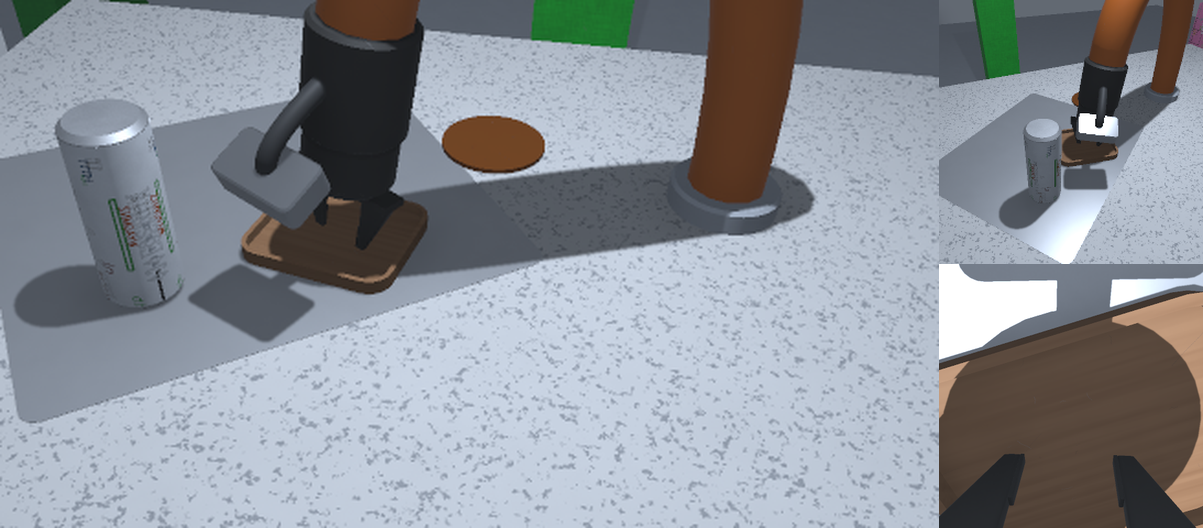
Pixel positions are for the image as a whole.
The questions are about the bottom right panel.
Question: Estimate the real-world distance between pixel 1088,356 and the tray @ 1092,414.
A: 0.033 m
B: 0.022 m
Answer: B

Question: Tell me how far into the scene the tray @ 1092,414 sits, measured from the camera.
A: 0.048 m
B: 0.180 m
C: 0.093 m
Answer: C

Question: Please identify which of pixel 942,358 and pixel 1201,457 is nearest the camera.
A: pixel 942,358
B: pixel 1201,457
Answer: A

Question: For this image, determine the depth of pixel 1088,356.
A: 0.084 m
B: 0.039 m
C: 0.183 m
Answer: A

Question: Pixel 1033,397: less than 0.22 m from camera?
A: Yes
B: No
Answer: A

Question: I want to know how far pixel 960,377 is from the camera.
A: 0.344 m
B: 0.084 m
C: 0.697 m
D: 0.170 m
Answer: B

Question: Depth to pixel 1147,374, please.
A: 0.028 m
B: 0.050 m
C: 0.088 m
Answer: C

